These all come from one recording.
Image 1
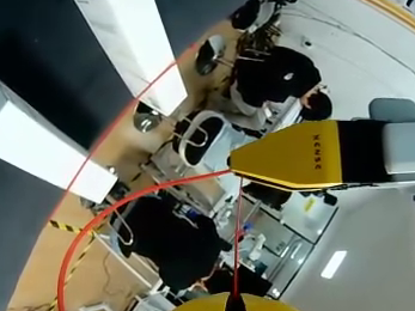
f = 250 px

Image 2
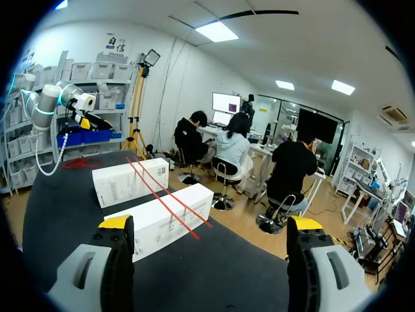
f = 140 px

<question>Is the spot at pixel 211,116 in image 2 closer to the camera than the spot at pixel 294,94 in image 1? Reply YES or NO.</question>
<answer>NO.</answer>
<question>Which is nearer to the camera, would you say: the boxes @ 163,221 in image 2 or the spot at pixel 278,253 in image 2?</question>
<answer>boxes @ 163,221 in image 2</answer>
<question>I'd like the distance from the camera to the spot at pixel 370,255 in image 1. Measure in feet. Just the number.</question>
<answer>9.4</answer>
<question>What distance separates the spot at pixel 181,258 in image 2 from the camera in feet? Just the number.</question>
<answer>0.8</answer>
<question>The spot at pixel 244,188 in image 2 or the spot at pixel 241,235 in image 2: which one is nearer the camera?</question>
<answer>spot at pixel 241,235 in image 2</answer>
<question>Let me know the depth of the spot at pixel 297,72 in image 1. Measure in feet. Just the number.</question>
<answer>4.8</answer>
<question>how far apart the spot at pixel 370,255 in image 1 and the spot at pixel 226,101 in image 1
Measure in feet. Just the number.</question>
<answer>9.6</answer>
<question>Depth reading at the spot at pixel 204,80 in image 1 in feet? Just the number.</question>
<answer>7.2</answer>
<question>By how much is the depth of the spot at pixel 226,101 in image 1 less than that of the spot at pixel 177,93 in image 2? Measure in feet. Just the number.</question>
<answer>1.3</answer>
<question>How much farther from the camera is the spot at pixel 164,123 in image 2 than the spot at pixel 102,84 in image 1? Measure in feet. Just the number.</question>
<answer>7.4</answer>
